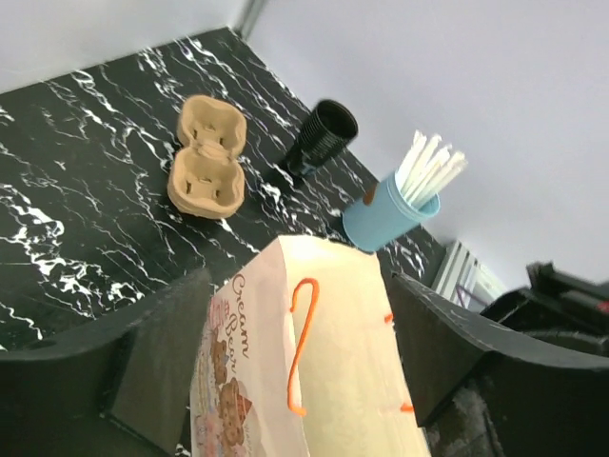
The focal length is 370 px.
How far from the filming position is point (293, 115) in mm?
816

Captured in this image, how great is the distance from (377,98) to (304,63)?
191mm

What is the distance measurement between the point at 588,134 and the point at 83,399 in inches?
32.89

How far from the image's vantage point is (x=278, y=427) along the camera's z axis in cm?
27.2

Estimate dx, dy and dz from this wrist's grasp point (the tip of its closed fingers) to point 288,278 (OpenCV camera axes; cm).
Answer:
(-1.2, 1.9, 15.4)

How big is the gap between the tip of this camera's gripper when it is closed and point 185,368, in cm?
5.4

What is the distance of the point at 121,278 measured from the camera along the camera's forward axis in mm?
490

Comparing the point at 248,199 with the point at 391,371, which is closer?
the point at 391,371

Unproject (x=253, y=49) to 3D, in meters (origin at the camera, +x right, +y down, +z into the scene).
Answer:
(-0.120, -0.418, 0.848)

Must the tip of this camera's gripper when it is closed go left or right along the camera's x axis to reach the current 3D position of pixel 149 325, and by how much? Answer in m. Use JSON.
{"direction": "left", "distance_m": 0.036}

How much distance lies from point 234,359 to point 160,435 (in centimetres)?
26.3

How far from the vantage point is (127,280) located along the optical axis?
49.3 cm

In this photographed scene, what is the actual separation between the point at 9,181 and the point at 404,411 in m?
0.538

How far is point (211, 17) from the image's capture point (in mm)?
772

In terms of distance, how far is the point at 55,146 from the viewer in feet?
1.709

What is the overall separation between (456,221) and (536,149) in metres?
0.241

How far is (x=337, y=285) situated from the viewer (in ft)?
1.209

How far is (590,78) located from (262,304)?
2.208 feet

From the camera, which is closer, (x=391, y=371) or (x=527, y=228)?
(x=391, y=371)

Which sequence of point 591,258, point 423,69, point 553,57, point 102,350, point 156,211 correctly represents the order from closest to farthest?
point 102,350
point 156,211
point 553,57
point 423,69
point 591,258

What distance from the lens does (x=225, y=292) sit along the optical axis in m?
0.390

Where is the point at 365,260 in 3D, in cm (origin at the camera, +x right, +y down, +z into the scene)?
(5.8, 2.8, 36.1)

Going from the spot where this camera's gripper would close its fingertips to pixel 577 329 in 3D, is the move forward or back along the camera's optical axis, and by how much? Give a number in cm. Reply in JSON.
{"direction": "forward", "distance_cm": 8.2}

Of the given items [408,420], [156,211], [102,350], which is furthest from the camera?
[156,211]

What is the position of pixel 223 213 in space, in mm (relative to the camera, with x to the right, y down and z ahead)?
(-122, -27, 549)

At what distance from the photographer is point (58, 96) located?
556 mm

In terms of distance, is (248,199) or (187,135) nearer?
(187,135)
